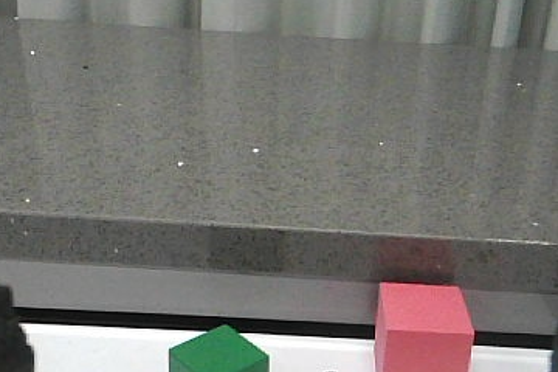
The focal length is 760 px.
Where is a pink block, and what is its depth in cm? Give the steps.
Position in the image: (425, 334)
Opposite edges: (376, 340), (472, 346)
Size in the image = sqrt((472 - 376)^2 + (346 - 340)^2) = 96 px
Physical size ≈ 6.5 cm
Distance = focal length * physical size / size in the image = 760 * 6.5 / 96 = 51.5 cm
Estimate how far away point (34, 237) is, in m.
0.57
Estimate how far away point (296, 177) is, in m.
0.65
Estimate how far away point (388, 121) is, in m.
0.80
